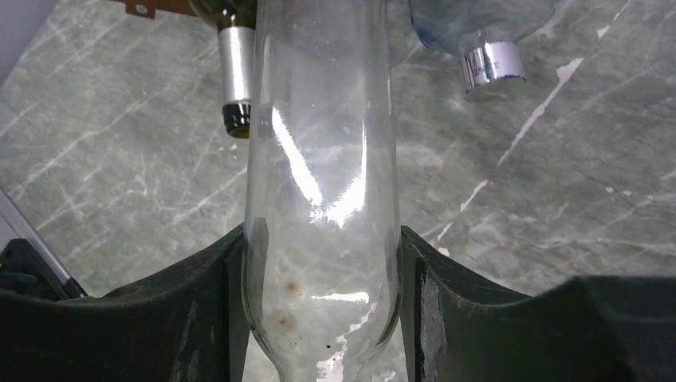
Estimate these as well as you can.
camera distance: the spot at pixel (x=287, y=197) less than the spot at pixel (x=38, y=295)?
Answer:
yes
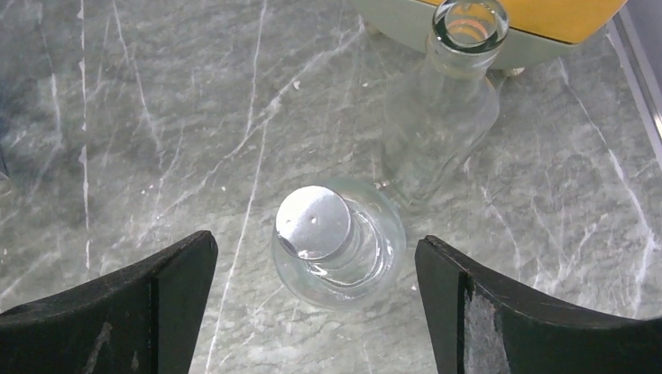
camera distance: the spot at pixel (x=478, y=46) less than the spot at pixel (x=626, y=365)?
Answer:
no
